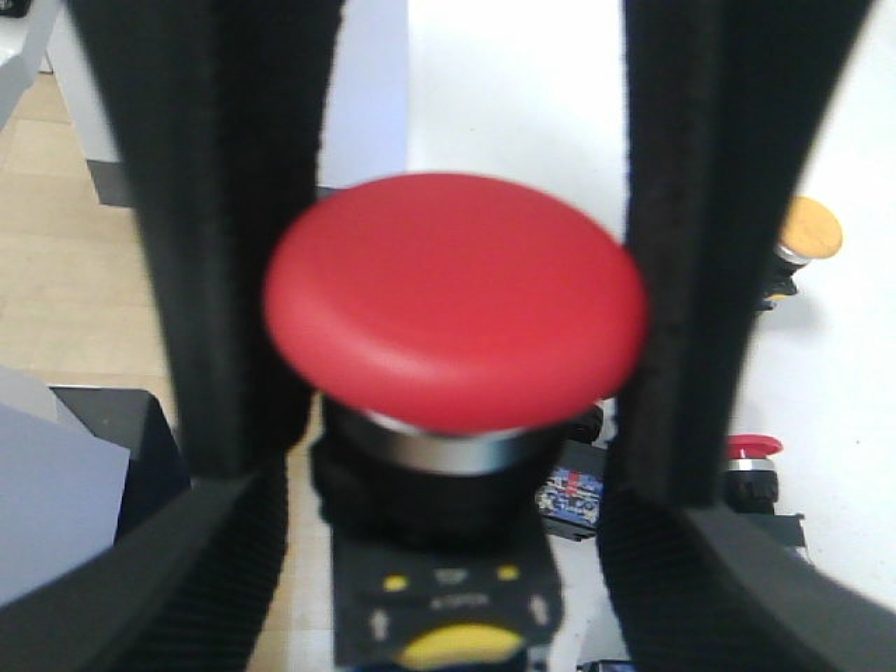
in this photo, which way does the red button at (452, 304) have to slide to end up at the red cap at (745, 447): right or left?
=> right
Picture-wise, does getting the red cap at (745, 447) to the red button at (452, 304) require moving it down or up?
=> up
Look at the red button at (452, 304). Is the red cap at (745, 447) closer to the camera than that, or farther?
=> farther
The red cap at (745, 447) is the destination. Which way should the yellow button at (465, 643) be pushed: left or right?
=> right
If the robot picked up the yellow button at (465, 643), which way would it have to carry it in the image to reach the red button at (452, 304), down or up?
=> up
Would carrying the yellow button at (465, 643) to the red cap at (745, 447) move it farther from the camera or closer to the camera?
=> farther
Is the red button at (452, 304) less than 90 millimeters wide from edge to edge? Write 1 for yes and 0 for no.
=> 1
